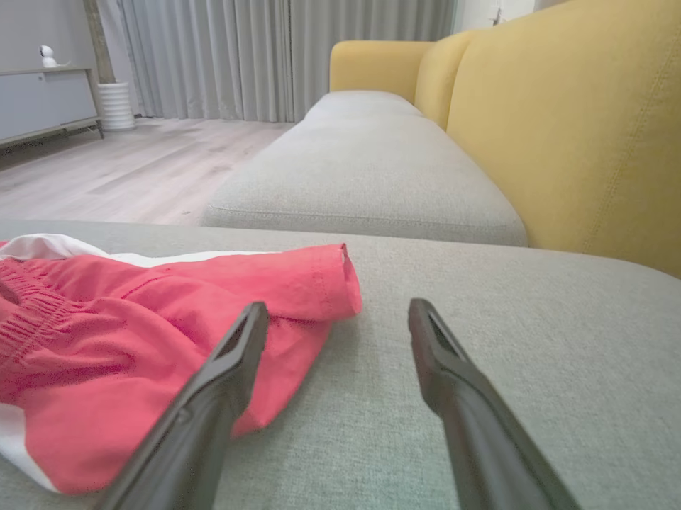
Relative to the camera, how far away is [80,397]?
15.0 centimetres

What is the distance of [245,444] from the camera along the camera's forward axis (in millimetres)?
160

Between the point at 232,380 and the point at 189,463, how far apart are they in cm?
2.2

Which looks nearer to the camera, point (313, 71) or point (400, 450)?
point (400, 450)

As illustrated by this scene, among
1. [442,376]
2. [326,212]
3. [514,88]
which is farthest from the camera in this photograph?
[514,88]

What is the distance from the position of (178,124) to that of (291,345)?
3718 mm

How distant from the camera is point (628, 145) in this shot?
451 mm

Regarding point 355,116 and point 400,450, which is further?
point 355,116

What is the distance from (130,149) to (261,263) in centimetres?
268.5

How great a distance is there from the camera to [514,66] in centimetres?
81.3

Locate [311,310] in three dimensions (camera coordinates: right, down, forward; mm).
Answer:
(-16, 31, 189)

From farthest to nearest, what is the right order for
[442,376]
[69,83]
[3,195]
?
[69,83] > [3,195] > [442,376]

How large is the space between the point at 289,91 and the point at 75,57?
1745 millimetres

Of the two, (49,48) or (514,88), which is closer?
(514,88)

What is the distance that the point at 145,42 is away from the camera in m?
3.348

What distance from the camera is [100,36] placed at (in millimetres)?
2790

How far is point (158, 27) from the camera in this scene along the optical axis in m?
3.291

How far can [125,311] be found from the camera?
7.21 inches

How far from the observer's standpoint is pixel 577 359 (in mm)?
225

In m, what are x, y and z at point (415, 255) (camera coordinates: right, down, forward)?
(0.076, 0.001, 0.358)

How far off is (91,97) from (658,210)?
10.650 feet

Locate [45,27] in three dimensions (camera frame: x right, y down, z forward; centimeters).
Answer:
(-209.2, -162.2, 244.4)

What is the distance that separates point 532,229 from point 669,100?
0.250 meters
